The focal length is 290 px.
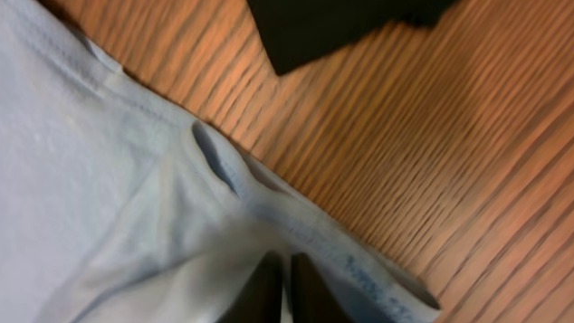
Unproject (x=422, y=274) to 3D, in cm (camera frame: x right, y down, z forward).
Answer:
(6.7, 5.6, 14.4)

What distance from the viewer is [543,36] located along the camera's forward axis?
120 mm

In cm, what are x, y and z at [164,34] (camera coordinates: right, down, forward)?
(-5.7, -5.9, 13.6)

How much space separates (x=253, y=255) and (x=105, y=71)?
0.381ft

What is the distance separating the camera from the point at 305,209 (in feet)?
0.452

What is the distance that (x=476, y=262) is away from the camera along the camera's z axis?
0.140m

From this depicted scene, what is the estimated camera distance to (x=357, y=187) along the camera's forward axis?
139 millimetres

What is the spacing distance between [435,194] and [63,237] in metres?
0.196

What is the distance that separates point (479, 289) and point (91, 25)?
0.227 metres

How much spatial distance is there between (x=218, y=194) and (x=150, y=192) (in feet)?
0.120

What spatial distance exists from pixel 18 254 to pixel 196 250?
0.345 feet

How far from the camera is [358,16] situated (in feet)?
0.401

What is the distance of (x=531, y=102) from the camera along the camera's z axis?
0.410 ft

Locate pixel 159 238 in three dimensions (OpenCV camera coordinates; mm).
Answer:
(-67, 40, 153)

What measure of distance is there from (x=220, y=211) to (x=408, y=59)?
0.366ft

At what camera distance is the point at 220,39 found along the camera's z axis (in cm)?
13.4

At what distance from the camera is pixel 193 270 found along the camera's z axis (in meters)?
0.155

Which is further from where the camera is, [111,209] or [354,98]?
[111,209]

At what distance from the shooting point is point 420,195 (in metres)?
0.137

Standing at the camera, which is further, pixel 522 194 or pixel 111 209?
pixel 111 209
